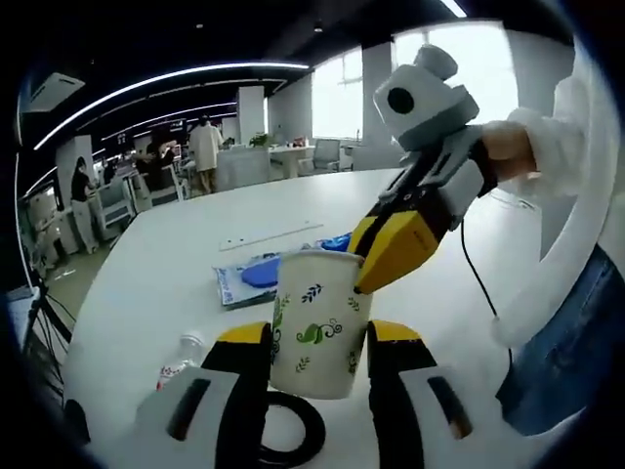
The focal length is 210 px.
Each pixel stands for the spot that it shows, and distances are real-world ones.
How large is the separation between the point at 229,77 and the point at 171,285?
5588 mm

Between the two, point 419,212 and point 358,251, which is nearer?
point 419,212

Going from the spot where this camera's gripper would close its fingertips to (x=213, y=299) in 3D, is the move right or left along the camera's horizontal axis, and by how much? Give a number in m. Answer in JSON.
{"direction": "left", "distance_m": 0.187}

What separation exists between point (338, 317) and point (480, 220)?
810 millimetres

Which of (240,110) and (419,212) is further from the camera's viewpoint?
(240,110)

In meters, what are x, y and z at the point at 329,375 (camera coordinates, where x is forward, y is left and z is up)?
(0.082, -0.005, -0.070)

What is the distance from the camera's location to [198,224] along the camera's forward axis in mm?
611

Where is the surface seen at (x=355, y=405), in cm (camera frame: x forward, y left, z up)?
(16.8, -4.1, -19.5)

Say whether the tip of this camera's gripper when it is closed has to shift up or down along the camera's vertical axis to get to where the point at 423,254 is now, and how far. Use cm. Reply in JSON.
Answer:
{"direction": "up", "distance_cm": 3.9}

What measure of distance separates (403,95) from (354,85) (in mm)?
3734

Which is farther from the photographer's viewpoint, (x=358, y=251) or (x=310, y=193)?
(x=310, y=193)

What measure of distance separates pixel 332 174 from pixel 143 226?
104.7cm

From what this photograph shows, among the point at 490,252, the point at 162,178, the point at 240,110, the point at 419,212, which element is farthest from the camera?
the point at 240,110

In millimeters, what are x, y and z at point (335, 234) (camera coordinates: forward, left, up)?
(538, -42, -4)

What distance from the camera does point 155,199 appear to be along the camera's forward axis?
1.899 m

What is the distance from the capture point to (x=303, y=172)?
3.253m

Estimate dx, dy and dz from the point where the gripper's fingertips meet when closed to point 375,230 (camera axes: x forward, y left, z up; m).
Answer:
(0.007, -0.039, 0.052)

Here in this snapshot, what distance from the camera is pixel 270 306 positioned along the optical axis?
1.039 feet

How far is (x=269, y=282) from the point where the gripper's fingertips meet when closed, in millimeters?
243

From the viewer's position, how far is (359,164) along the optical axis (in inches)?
68.34

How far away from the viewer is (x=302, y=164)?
3199 mm

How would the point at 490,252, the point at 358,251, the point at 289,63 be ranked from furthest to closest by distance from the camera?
the point at 289,63 > the point at 490,252 > the point at 358,251

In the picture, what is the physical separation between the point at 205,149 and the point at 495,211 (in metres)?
2.948

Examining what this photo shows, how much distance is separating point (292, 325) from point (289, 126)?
233.55 inches

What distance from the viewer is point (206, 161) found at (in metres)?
2.290

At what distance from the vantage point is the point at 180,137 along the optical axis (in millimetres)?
2514

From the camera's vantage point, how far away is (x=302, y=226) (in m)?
0.583
